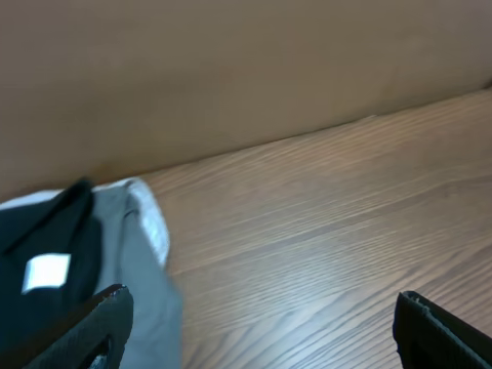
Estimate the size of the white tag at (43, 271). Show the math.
Actual size ≈ 3.4 cm
Edges: (25, 275), (68, 267)
Apparent size = √((68 − 25)² + (275 − 267)²) = 44 px
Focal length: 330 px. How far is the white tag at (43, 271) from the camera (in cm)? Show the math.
Distance = focal length × actual size / apparent size = 330 × 3.4 / 44 = 25.5 cm
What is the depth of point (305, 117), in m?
0.53
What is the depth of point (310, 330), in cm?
40.6
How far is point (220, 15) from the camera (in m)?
0.33
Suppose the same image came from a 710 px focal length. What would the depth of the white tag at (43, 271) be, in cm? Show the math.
Distance = focal length × actual size / apparent size = 710 × 3.4 / 44 = 54.9 cm
